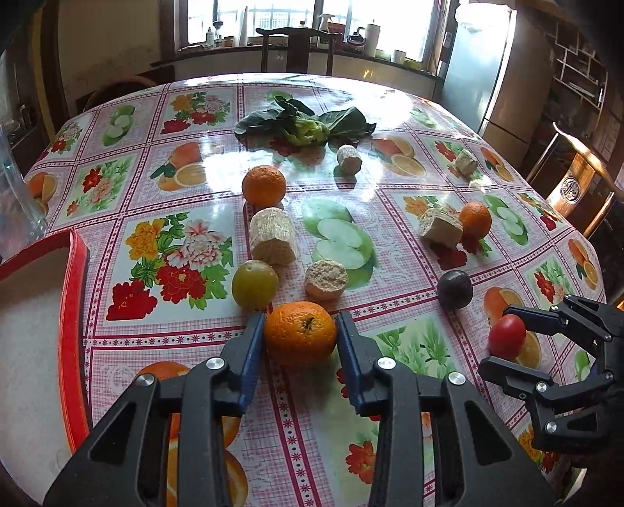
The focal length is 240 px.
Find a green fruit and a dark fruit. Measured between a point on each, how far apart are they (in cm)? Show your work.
Green fruit: pixel (254, 280), depth ≈ 12.4 cm
Dark fruit: pixel (453, 286), depth ≈ 13.4 cm
Difference across the image ≈ 12.5 cm
Depth difference = 13.4 − 12.4 = 1.0 cm
Total distance = √(difference across the image² + depth difference²) = √(12.5² + 1.0²) = 12.5 cm
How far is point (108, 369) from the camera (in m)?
0.097
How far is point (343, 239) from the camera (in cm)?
17.5
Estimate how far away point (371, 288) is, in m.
0.151
